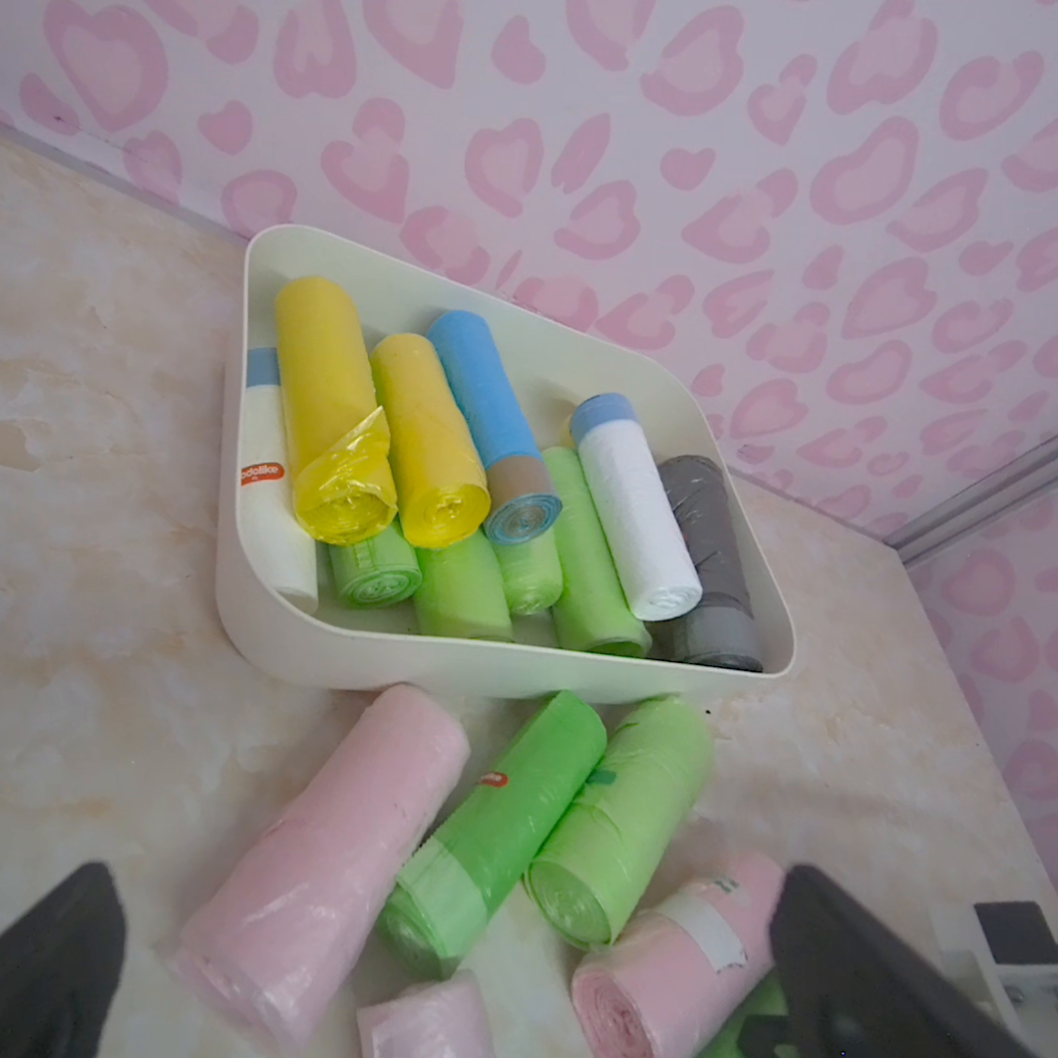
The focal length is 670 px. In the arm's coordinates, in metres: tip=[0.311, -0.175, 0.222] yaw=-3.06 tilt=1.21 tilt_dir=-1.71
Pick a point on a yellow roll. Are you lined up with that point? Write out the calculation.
Yellow roll: pixel (337, 420)
Going straight down, the gripper lands at: (157, 1023)
Error right in the image ≈ 0.012 m
Error up in the image ≈ 0.221 m
Image right, in the arm's axes = (cos(yaw), sin(yaw)) = (cos(-3.06), sin(-3.06)) = (-0.997, -0.082)
Image up, in the arm's axes = (-sin(yaw), cos(yaw)) = (0.082, -0.997)
Move = error right × image right + error up × image up = 0.012 × (-0.997, -0.082) + 0.221 × (0.082, -0.997) = (0.006, -0.221) m
Goal = tip + move = (0.311, -0.175) + (0.006, -0.221) = (0.317, -0.396) m
Distance to move = √(0.006² + (-0.221)²) = 0.221 m
Lined up (within 0.02 m)? 0.221 ≥ 0.02, so no
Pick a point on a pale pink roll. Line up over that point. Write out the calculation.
Pale pink roll: pixel (270, 943)
Going straight down, the gripper lands at: (157, 1023)
Error right in the image ≈ 0.025 m
Error up in the image ≈ 0.019 m
Image right, in the arm's axes = (cos(yaw), sin(yaw)) = (cos(-3.06), sin(-3.06)) = (-0.997, -0.082)
Image up, in the arm's axes = (-sin(yaw), cos(yaw)) = (0.082, -0.997)
Move = error right × image right + error up × image up = 0.025 × (-0.997, -0.082) + 0.019 × (0.082, -0.997) = (-0.023, -0.021) m
Goal = tip + move = (0.311, -0.175) + (-0.023, -0.021) = (0.288, -0.196) m
Distance to move = √((-0.023)² + (-0.021)²) = 0.031 m
Lined up to begin with (within 0.02 m)? 0.031 ≥ 0.02, so no
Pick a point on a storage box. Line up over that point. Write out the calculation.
Storage box: pixel (337, 649)
Going straight down, the gripper lands at: (157, 1023)
Error right in the image ≈ 0.032 m
Error up in the image ≈ 0.120 m
Image right, in the arm's axes = (cos(yaw), sin(yaw)) = (cos(-3.06), sin(-3.06)) = (-0.997, -0.082)
Image up, in the arm's axes = (-sin(yaw), cos(yaw)) = (0.082, -0.997)
Move = error right × image right + error up × image up = 0.032 × (-0.997, -0.082) + 0.120 × (0.082, -0.997) = (-0.022, -0.122) m
Goal = tip + move = (0.311, -0.175) + (-0.022, -0.122) = (0.289, -0.297) m
Distance to move = √((-0.022)² + (-0.122)²) = 0.124 m
Lined up to begin with (within 0.02 m)? 0.124 ≥ 0.02, so no
